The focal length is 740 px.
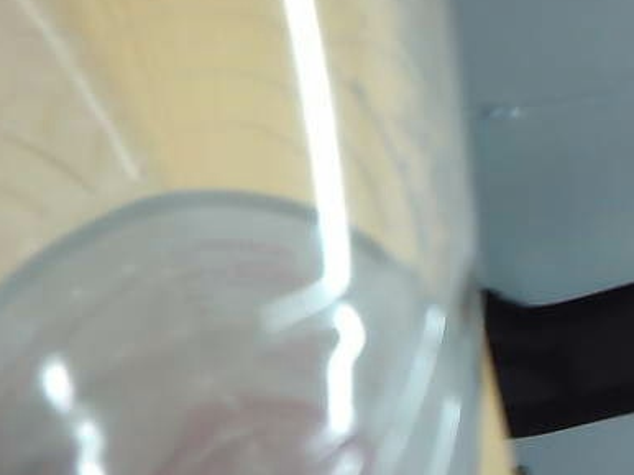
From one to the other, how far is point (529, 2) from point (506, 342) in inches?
28.12

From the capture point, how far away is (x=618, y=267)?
1.649 meters

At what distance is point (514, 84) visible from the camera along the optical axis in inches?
64.23

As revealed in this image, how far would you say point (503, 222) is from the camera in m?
1.726

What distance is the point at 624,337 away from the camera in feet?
4.071

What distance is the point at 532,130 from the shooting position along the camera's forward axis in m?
1.643

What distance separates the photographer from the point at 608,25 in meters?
1.518

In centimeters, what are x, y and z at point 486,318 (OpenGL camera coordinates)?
(33.8, -16.0, -148.8)

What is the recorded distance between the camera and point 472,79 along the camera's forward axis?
1.665 meters

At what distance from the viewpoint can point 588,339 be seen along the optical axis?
1.294 metres

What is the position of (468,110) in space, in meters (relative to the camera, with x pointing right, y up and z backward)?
(0.345, 0.287, -1.690)

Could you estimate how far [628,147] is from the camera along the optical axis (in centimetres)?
156.8

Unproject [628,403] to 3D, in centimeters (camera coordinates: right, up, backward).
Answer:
(45.6, -24.3, -110.5)
